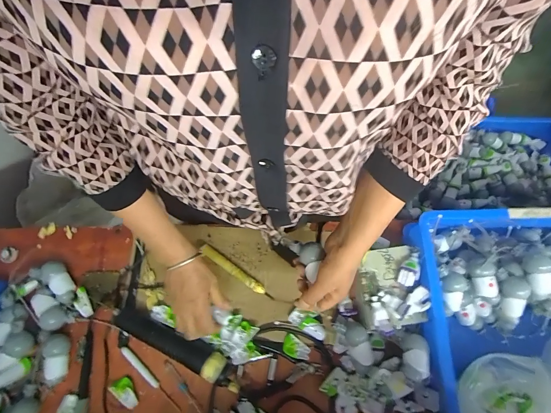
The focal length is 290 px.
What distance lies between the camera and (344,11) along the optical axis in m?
0.118

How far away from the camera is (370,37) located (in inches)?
4.70

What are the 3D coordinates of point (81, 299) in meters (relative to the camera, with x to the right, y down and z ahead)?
(-0.314, 0.151, 0.467)

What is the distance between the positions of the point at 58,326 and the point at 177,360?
0.201 meters

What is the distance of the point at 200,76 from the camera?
13.2cm

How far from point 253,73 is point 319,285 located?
1.003ft

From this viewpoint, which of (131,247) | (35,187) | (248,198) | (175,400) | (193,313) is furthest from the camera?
(35,187)

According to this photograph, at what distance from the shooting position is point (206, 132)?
0.531 ft

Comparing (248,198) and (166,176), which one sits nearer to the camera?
(248,198)

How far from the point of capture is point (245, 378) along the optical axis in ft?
1.508

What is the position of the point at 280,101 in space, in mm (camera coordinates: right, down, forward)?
(3, -53, 144)

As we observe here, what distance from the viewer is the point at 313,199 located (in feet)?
0.772

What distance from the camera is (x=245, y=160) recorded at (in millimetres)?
190

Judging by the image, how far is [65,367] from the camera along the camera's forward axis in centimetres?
44.5

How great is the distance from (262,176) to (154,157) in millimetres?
115

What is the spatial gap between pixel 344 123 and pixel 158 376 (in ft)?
1.618

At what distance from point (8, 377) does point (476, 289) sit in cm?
73.1

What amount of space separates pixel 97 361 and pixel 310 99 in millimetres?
533

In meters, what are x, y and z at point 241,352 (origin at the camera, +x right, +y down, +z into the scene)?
(-0.054, 0.233, 0.461)

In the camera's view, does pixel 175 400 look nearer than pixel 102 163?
No

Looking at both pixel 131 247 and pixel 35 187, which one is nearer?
pixel 131 247

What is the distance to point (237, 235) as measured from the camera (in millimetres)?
535

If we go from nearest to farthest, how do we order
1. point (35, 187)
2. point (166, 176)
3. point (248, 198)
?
point (248, 198), point (166, 176), point (35, 187)
